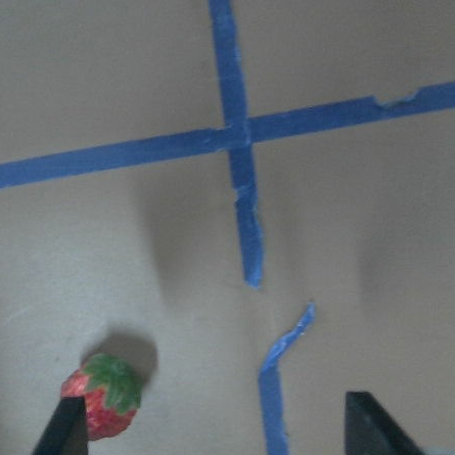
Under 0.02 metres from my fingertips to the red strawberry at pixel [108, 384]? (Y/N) N
